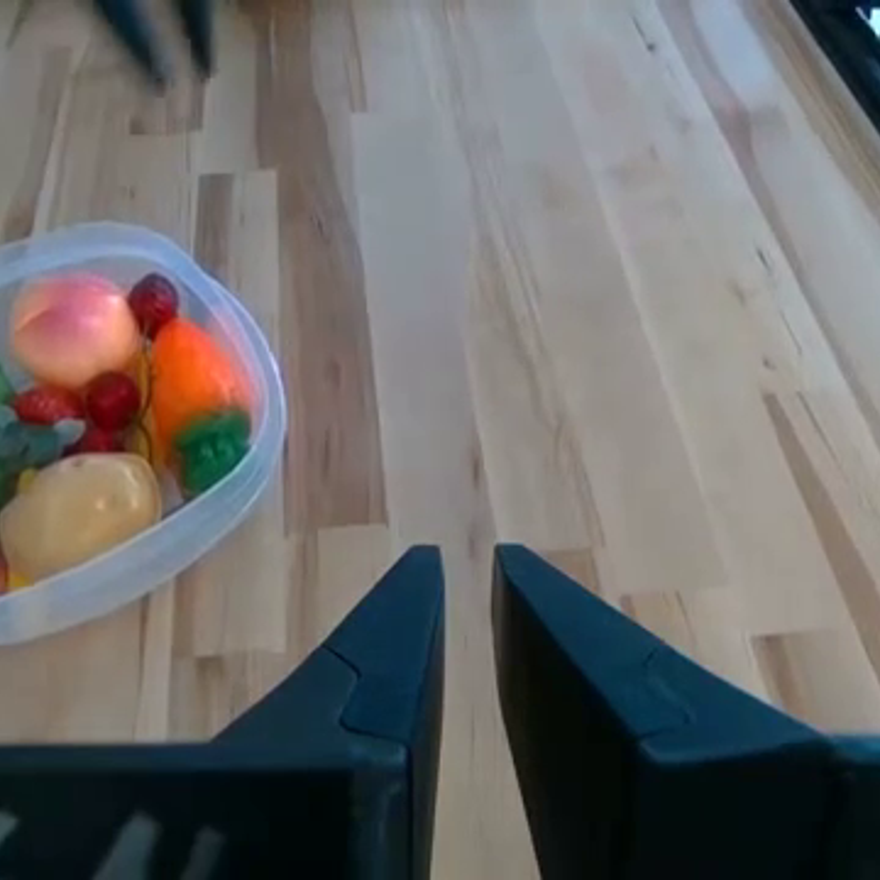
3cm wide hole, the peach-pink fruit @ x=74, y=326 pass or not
Nope
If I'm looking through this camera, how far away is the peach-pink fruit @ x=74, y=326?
The range from the camera to the peach-pink fruit @ x=74, y=326 is 33.2cm.
